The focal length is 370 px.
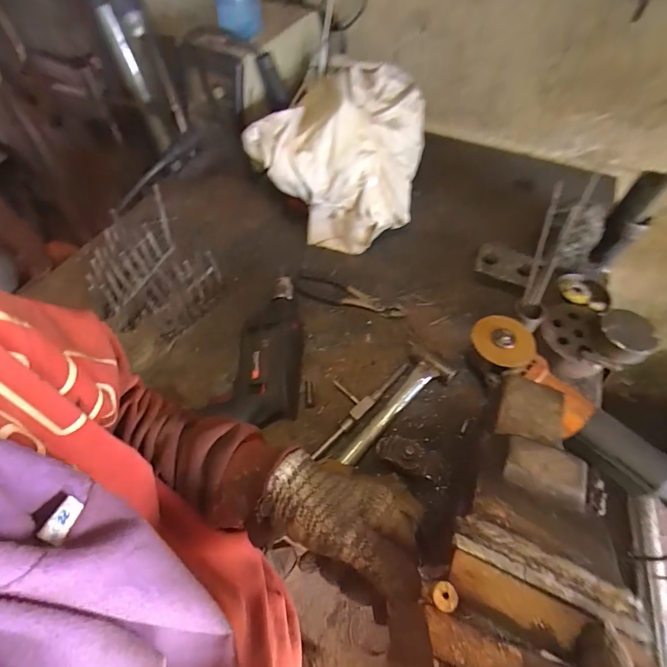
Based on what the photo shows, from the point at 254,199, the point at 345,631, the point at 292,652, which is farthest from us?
the point at 345,631

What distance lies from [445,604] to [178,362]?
1.501 ft

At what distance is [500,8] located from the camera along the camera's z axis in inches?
25.99

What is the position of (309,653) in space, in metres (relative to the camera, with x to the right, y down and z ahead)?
(-0.064, 0.861, 0.985)

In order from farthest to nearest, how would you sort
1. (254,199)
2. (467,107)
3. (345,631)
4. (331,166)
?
(345,631)
(467,107)
(254,199)
(331,166)

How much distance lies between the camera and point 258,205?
73.5 cm

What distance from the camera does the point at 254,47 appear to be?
1.898 feet

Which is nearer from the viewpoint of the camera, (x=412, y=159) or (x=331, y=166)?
(x=331, y=166)

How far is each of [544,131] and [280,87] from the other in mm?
561

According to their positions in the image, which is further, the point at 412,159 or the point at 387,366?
the point at 412,159

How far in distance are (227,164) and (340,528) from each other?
690mm

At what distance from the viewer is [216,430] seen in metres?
0.32

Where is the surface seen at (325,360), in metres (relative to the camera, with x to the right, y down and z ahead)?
(-0.012, 0.042, 0.566)

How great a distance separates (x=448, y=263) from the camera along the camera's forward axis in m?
0.65

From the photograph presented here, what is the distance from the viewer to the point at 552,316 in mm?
551

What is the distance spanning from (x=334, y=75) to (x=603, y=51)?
470 mm

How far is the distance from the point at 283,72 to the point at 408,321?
1.697 feet

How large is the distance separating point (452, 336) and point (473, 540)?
0.37 m

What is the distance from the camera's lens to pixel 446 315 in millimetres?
608

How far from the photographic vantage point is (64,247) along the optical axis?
3.698ft

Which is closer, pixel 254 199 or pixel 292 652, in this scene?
pixel 292 652

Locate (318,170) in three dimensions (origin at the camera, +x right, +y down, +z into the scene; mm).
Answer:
(-24, -261, 588)

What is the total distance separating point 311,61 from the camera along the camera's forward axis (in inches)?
25.35
